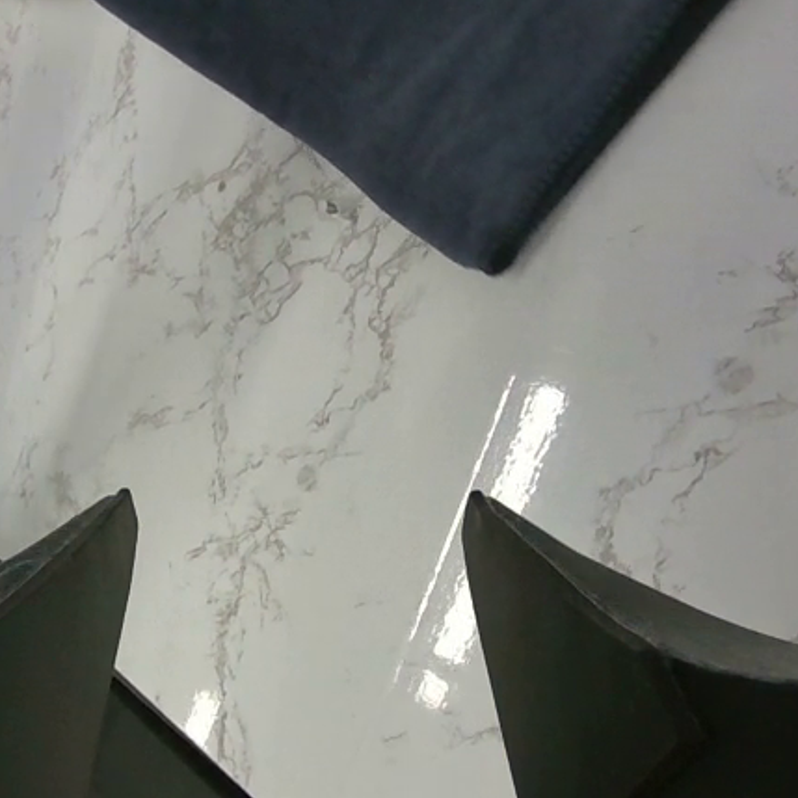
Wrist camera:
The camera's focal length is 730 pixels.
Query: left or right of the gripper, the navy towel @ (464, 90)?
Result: From what I can see, right.
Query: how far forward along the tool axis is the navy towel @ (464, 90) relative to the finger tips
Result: It's 23.3 centimeters.
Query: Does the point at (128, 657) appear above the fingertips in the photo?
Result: No.
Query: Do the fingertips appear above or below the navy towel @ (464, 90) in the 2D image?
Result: In the 2D image, the fingertips are below the navy towel @ (464, 90).
